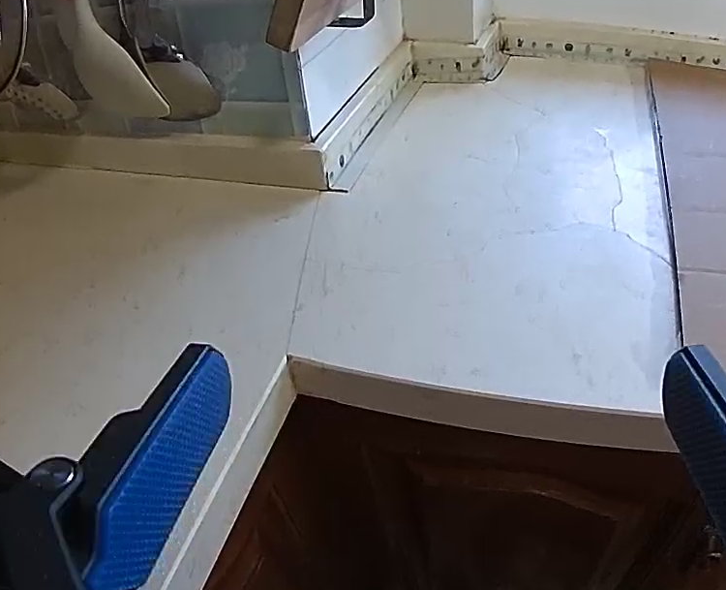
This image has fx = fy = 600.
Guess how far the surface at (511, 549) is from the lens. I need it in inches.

20.3

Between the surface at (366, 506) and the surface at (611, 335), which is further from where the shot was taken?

surface at (366, 506)

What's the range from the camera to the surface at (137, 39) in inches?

18.1

